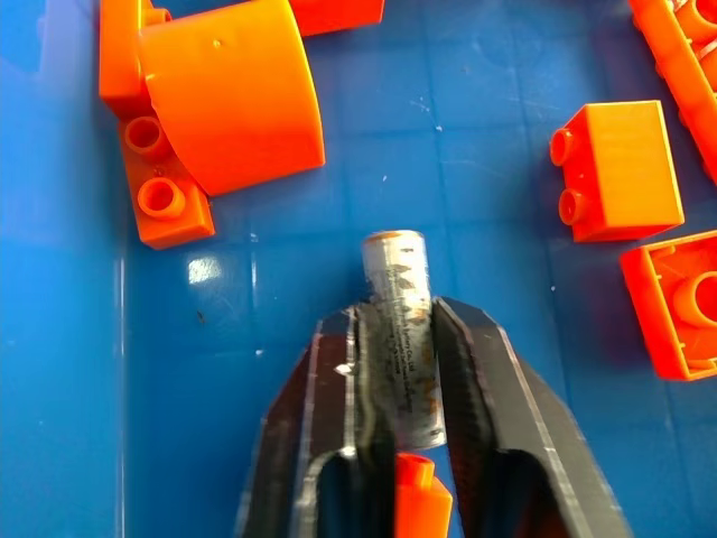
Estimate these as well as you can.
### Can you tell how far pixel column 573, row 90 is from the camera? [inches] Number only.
4.8

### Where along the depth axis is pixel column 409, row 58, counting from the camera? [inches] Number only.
4.8

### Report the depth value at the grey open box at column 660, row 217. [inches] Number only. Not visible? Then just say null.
null

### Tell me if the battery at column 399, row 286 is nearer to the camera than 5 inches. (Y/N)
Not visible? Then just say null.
Y

